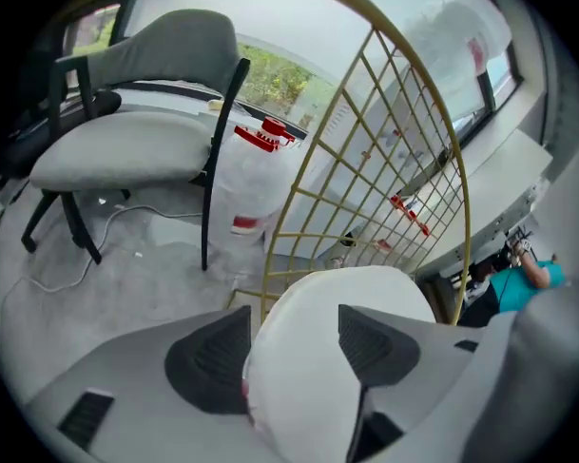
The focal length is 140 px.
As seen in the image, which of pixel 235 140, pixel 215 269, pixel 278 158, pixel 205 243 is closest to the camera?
pixel 235 140

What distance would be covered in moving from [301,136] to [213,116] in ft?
1.739

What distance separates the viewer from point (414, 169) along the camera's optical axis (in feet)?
1.155

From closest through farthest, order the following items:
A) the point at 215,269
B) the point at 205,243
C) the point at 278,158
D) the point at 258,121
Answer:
the point at 278,158 < the point at 205,243 < the point at 215,269 < the point at 258,121

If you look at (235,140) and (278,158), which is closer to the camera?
(235,140)

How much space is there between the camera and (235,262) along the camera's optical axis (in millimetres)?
594

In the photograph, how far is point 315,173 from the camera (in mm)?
385

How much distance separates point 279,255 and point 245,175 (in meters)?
0.446

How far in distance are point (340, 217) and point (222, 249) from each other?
50.0 cm

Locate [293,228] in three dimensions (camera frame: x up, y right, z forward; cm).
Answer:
(1.1, 1.4, 55.1)

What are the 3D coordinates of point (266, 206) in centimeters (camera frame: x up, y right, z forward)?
(7.8, -7.2, 44.9)

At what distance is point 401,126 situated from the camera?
251 mm

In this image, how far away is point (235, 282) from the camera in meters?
0.544

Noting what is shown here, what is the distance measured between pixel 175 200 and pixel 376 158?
86.7 centimetres

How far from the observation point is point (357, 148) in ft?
0.978

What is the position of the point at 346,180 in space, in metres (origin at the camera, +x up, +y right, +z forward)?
(0.147, 0.160, 0.379)

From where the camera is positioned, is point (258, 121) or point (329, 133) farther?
point (258, 121)

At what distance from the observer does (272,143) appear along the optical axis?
360 mm

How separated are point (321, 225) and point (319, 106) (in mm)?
947

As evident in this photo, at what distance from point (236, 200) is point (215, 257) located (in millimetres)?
311

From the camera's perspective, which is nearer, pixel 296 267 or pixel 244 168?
pixel 244 168

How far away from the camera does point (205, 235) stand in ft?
1.372

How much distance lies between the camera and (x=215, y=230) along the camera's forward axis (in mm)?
492
